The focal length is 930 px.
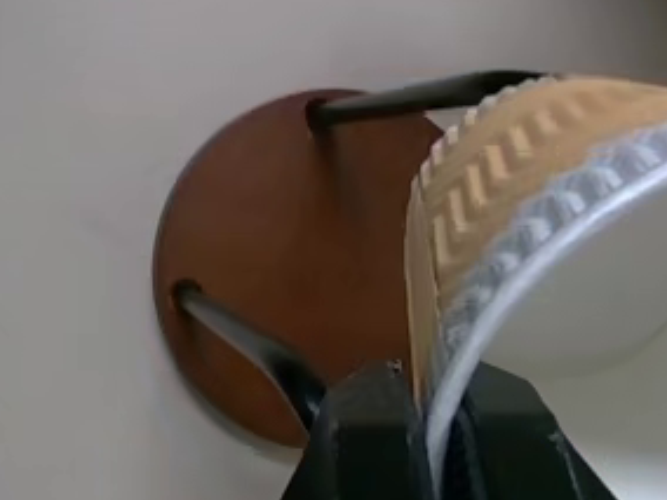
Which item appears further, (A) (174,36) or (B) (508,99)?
(A) (174,36)

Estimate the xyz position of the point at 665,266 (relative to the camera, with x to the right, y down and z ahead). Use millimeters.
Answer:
(52, 3, 147)

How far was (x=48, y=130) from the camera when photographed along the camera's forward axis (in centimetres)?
24.6

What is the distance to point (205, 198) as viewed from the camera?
253 mm

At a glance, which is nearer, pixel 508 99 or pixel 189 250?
pixel 508 99

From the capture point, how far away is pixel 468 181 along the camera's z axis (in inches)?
4.45

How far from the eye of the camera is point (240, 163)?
0.25 meters

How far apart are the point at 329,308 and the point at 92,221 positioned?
0.231ft

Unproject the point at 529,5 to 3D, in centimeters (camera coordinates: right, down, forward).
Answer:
(6.3, -7.8, 30.0)

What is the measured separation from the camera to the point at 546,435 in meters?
0.07

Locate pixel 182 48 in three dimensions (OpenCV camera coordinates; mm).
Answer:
(-42, -56, 257)

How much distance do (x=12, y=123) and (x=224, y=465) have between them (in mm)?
115

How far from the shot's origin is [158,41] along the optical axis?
0.836 feet

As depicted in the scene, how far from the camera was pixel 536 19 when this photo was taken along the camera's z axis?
302 mm

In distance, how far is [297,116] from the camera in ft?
0.84

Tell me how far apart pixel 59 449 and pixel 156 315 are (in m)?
0.05

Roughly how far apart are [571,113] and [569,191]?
28 mm

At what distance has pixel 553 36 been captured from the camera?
1.001 feet

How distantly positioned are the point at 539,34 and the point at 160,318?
152mm

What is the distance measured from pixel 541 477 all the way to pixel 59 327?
8.06 inches
